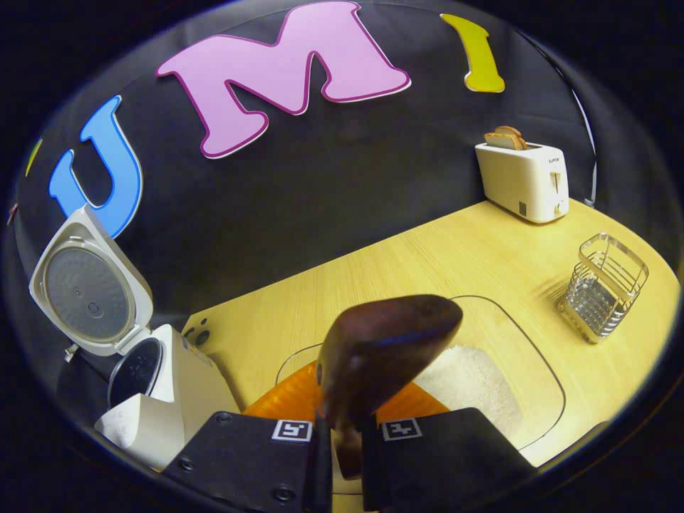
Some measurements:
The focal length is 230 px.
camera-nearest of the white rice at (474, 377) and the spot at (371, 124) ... the white rice at (474, 377)
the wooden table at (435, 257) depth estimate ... 41.5 cm
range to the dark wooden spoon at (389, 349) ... 5.1 cm
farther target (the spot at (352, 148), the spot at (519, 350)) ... the spot at (352, 148)
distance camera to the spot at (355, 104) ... 29.0 cm
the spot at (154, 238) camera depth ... 34.5 cm
